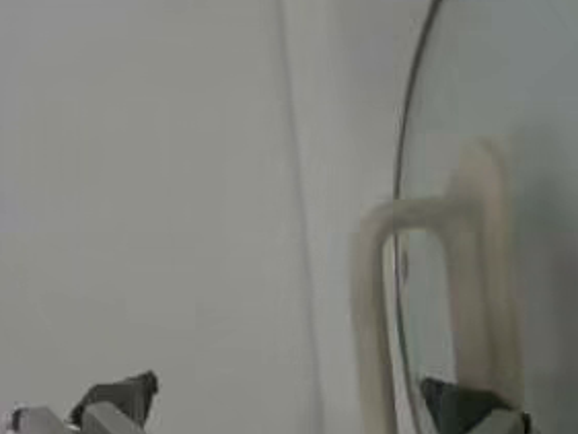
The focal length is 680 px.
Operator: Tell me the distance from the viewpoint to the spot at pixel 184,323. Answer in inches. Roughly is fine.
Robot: approximately 21 inches
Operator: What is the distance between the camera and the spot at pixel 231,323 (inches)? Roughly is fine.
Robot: approximately 22 inches
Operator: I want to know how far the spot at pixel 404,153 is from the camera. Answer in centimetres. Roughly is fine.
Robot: approximately 35 centimetres
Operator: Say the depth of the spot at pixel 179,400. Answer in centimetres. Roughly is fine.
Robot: approximately 54 centimetres
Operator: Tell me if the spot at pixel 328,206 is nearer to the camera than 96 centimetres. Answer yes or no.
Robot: yes
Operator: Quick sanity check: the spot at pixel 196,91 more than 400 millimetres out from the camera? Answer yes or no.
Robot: yes
